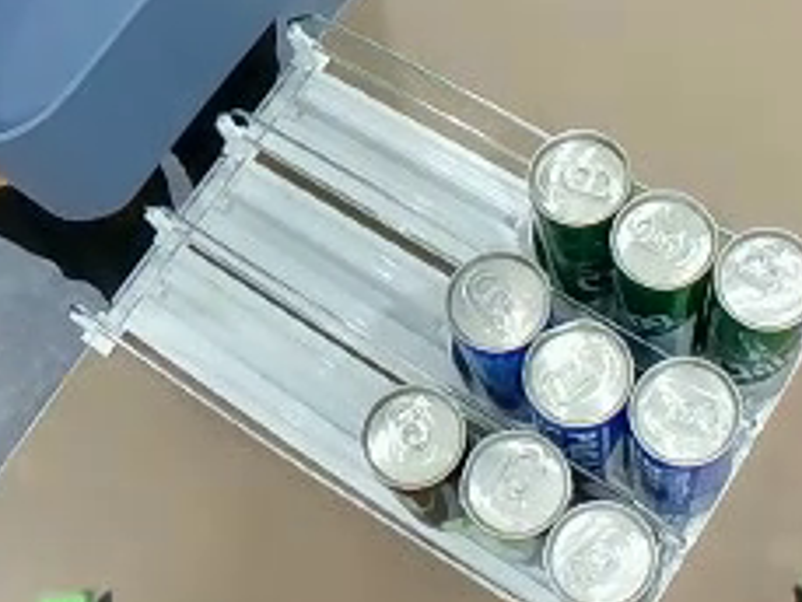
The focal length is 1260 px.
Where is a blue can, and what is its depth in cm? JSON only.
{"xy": [576, 365], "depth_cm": 57.8}
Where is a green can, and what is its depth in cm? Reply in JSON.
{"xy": [772, 274], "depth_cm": 58.3}
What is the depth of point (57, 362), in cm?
175.1
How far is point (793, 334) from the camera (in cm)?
59.1
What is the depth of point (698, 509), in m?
0.65
